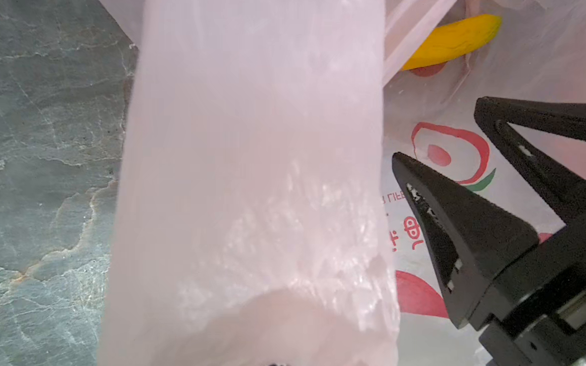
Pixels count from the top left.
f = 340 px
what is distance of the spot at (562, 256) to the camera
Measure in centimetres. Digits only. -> 10.4
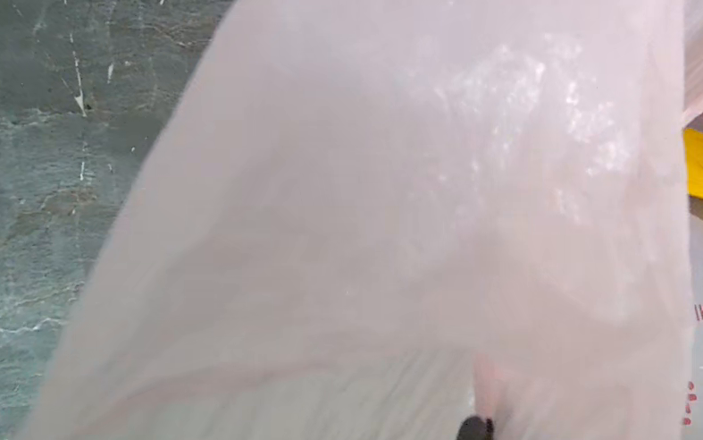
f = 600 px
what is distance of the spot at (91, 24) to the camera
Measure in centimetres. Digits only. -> 21.9
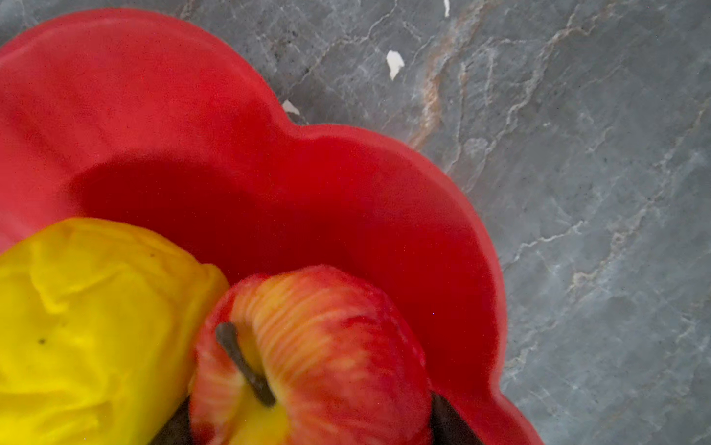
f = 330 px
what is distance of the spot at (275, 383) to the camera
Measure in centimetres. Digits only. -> 7.3
